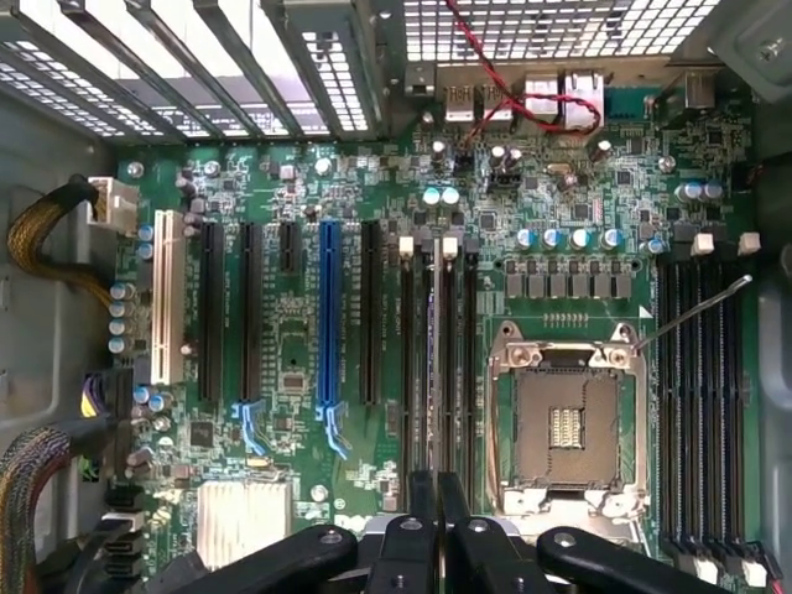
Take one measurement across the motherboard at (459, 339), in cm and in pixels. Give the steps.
Actual size: about 31.6 cm
Edge pixels: (113, 339), (755, 339)
Size in the image = 755 - 113 = 642 px
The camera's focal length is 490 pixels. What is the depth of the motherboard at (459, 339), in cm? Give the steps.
Distance from the camera = focal length * actual size / size in the image = 490 * 31.6 / 642 = 24.1 cm
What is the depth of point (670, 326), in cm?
20.5
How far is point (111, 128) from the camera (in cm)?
23.3
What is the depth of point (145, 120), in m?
0.23
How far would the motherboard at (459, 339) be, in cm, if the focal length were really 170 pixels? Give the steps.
Distance from the camera = focal length * actual size / size in the image = 170 * 31.6 / 642 = 8.4 cm
